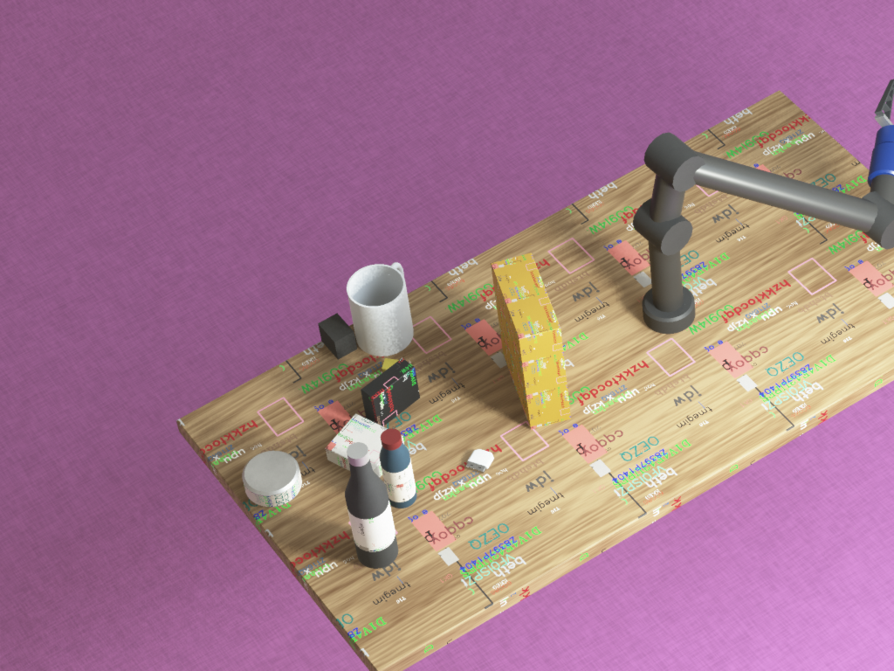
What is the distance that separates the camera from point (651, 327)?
178.22 inches

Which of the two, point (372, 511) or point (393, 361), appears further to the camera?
point (393, 361)

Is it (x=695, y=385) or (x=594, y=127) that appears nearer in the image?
(x=695, y=385)

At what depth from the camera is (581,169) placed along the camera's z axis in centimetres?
592.1

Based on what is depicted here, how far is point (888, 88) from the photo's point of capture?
455.1 centimetres

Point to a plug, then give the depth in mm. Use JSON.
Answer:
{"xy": [479, 460], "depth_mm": 4390}

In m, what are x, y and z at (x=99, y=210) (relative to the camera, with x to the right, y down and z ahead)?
(-0.695, -0.251, 5.986)

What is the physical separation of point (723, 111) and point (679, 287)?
1.563 m

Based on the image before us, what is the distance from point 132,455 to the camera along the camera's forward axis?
18.207ft

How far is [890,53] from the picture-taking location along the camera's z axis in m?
6.045

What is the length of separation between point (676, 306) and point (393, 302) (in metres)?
0.426

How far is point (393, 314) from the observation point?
4497mm

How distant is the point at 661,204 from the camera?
14.282ft

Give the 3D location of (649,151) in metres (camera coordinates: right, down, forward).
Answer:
(0.293, -0.266, 4.322)

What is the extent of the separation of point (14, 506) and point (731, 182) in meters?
1.760

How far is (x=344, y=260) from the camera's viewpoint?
5823 millimetres

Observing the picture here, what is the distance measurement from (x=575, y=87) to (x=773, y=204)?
174.5cm

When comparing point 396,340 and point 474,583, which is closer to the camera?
point 474,583

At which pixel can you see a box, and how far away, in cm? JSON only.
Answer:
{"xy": [531, 341], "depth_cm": 428.9}
